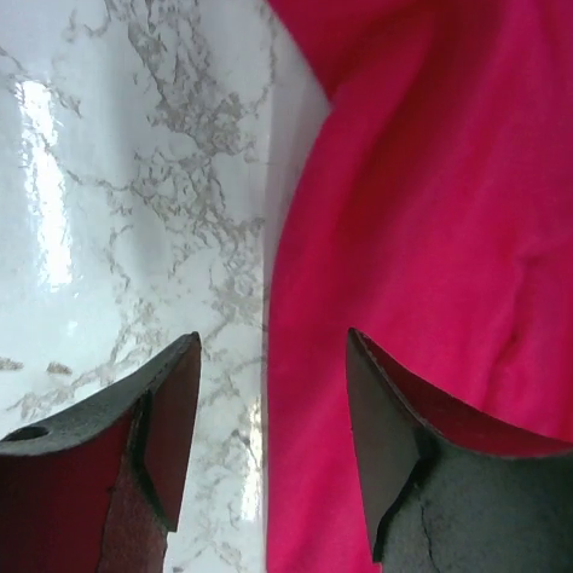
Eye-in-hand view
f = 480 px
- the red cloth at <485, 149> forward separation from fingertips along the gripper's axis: 57 mm
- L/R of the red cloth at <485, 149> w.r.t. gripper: Right
